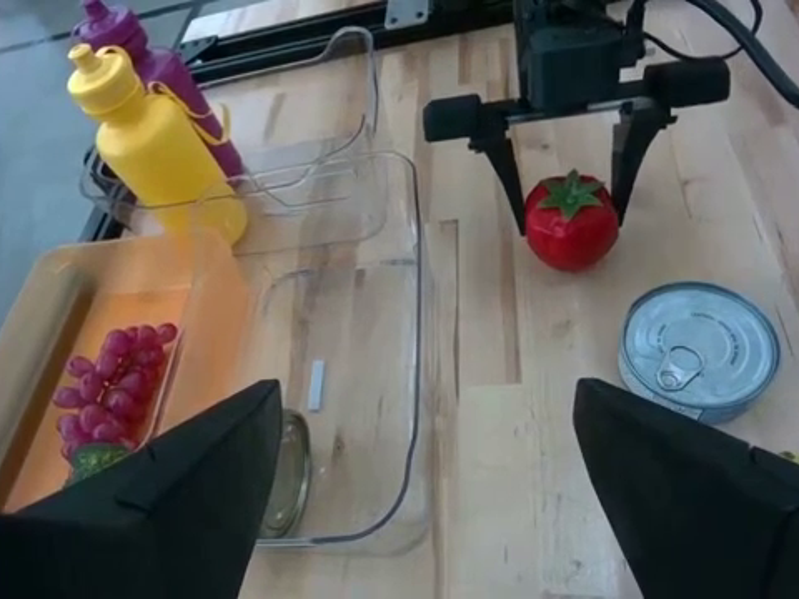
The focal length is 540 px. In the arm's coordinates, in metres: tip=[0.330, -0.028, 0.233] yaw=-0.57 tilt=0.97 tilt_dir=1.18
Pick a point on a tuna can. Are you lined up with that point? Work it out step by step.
Tuna can: pixel (698, 348)
Spot straight below the gripper: (511, 575)
Gap right in the image ≈ 0.127 m
Gap up in the image ≈ 0.113 m
Image right, in the arm's axes = (cos(yaw), sin(yaw)) = (cos(-0.57), sin(-0.57)) = (0.842, -0.540)
Image up, in the arm's axes = (-sin(yaw), cos(yaw)) = (0.540, 0.842)
Move = gap right × image right + gap up × image up = 0.127 × (0.842, -0.540) + 0.113 × (0.540, 0.842) = (0.168, 0.027) m
Goal = tip + move = (0.330, -0.028) + (0.168, 0.027) = (0.498, -0.001) m
Length of the move = √(0.168² + 0.027²) = 0.170 m
Lined up (within 0.02 m)? 0.170 ≥ 0.02, so no
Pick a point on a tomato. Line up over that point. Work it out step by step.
Tomato: pixel (571, 217)
Spot straight below the gripper: (511, 575)
Gap right in the image ≈ 0.070 m
Gap up in the image ≈ 0.203 m
Image right, in the arm's axes = (cos(yaw), sin(yaw)) = (cos(-0.57), sin(-0.57)) = (0.842, -0.540)
Image up, in the arm's axes = (-sin(yaw), cos(yaw)) = (0.540, 0.842)
Move = gap right × image right + gap up × image up = 0.070 × (0.842, -0.540) + 0.203 × (0.540, 0.842) = (0.169, 0.133) m
Goal = tip + move = (0.330, -0.028) + (0.169, 0.133) = (0.499, 0.105) m
Length of the move = √(0.169² + 0.133²) = 0.215 m
Already lined up (within 0.02 m)? 0.215 ≥ 0.02, so no
